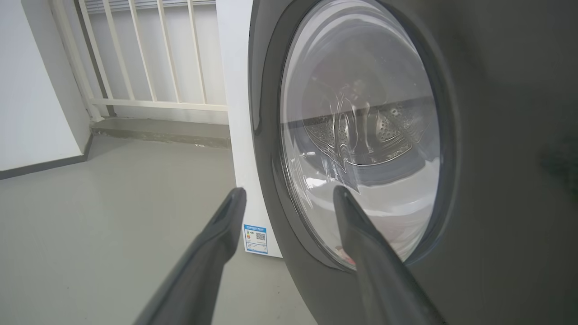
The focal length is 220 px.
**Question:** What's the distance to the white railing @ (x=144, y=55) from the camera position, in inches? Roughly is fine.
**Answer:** 58 inches

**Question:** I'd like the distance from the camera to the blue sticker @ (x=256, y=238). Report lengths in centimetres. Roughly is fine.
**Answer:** 68 centimetres

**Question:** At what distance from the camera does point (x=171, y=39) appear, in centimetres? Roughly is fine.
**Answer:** 142 centimetres

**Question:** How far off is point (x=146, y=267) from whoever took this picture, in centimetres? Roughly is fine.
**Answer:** 69 centimetres

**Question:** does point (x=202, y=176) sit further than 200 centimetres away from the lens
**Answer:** No

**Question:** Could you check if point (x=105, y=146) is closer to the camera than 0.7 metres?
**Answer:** No

